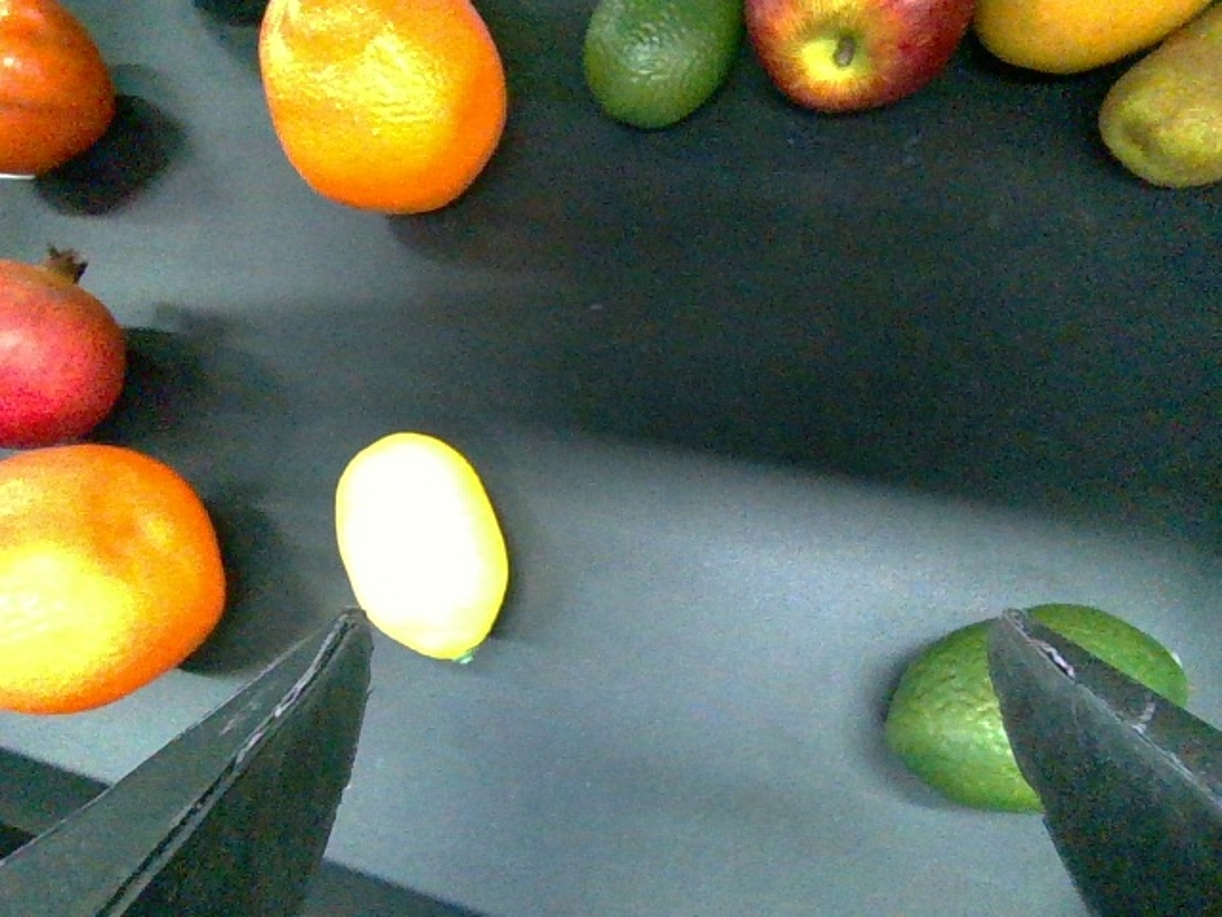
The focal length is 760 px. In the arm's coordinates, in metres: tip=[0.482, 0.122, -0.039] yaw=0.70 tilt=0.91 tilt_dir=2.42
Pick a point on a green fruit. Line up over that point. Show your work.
Green fruit: at (974, 717)
Where the gripper would land: (725, 716)
Error right in the image ≈ 0.068 m
Error up in the image ≈ -0.003 m
Image right, in the arm's axes = (cos(yaw), sin(yaw)) = (cos(0.70), sin(0.70)) = (0.765, 0.644)
Image up, in the arm's axes = (-sin(yaw), cos(yaw)) = (-0.644, 0.765)
Move = error right * image right + error up * image up = 0.068 * (0.765, 0.644) + (-0.003) * (-0.644, 0.765) = (0.054, 0.041) m
New position = tip + move = (0.482, 0.122) + (0.054, 0.041) = (0.536, 0.163) m
Distance to move = sqrt(0.054^2 + 0.041^2) = 0.068 m
Already lined up (within 0.02 m)? 0.068 >= 0.02, so no
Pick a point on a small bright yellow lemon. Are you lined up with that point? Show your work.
Small bright yellow lemon: at (422, 545)
Where the gripper would land: (725, 716)
Error right in the image ≈ -0.092 m
Error up in the image ≈ 0.049 m
Image right, in the arm's axes = (cos(yaw), sin(yaw)) = (cos(0.70), sin(0.70)) = (0.765, 0.644)
Image up, in the arm's axes = (-sin(yaw), cos(yaw)) = (-0.644, 0.765)
Move = error right * image right + error up * image up = -0.092 * (0.765, 0.644) + 0.049 * (-0.644, 0.765) = (-0.102, -0.022) m
New position = tip + move = (0.482, 0.122) + (-0.102, -0.022) = (0.380, 0.100) m
Distance to move = sqrt((-0.102)^2 + (-0.022)^2) = 0.104 m
Lined up (within 0.02 m)? 0.104 >= 0.02, so no
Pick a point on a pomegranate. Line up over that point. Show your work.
Pomegranate: at (58, 352)
Where the gripper would land: (725, 716)
Error right in the image ≈ -0.255 m
Error up in the image ≈ 0.132 m
Image right, in the arm's axes = (cos(yaw), sin(yaw)) = (cos(0.70), sin(0.70)) = (0.765, 0.644)
Image up, in the arm's axes = (-sin(yaw), cos(yaw)) = (-0.644, 0.765)
Move = error right * image right + error up * image up = -0.255 * (0.765, 0.644) + 0.132 * (-0.644, 0.765) = (-0.280, -0.063) m
New position = tip + move = (0.482, 0.122) + (-0.280, -0.063) = (0.202, 0.059) m
Distance to move = sqrt((-0.280)^2 + (-0.063)^2) = 0.287 m
Already lined up (within 0.02 m)? 0.287 >= 0.02, so no
